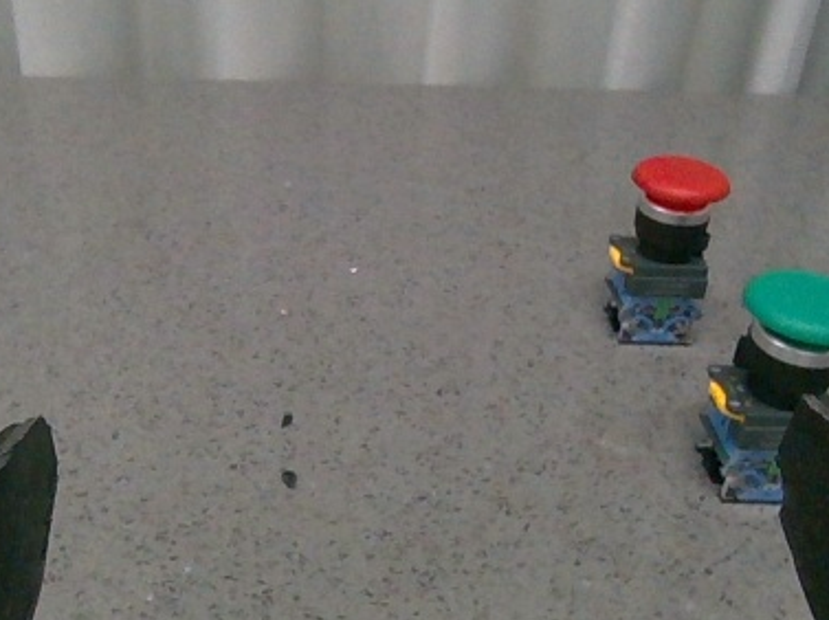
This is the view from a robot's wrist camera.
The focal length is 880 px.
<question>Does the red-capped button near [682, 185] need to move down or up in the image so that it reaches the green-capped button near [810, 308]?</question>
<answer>Down</answer>
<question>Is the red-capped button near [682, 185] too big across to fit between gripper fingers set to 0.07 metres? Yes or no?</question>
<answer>No</answer>
